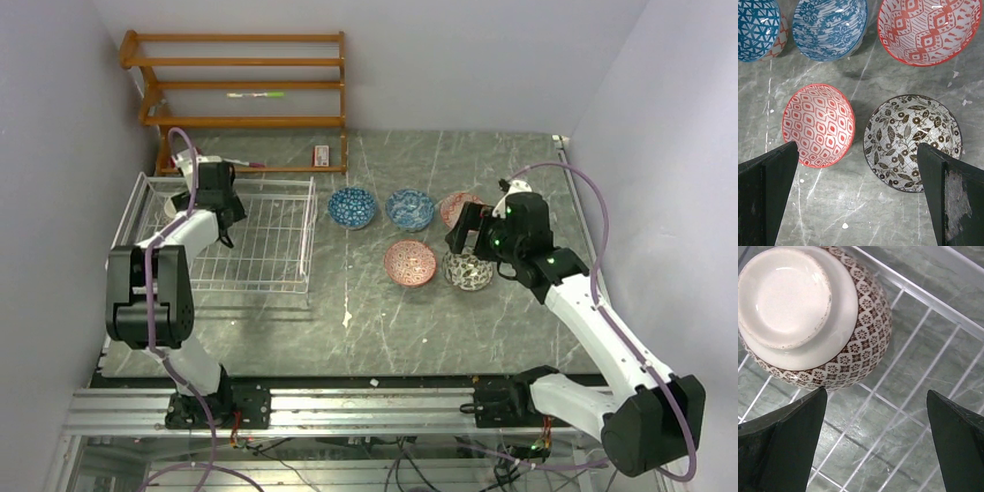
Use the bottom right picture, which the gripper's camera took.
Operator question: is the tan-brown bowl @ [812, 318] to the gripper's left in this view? Yes
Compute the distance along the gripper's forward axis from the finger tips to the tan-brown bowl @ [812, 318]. Approximately 9 mm
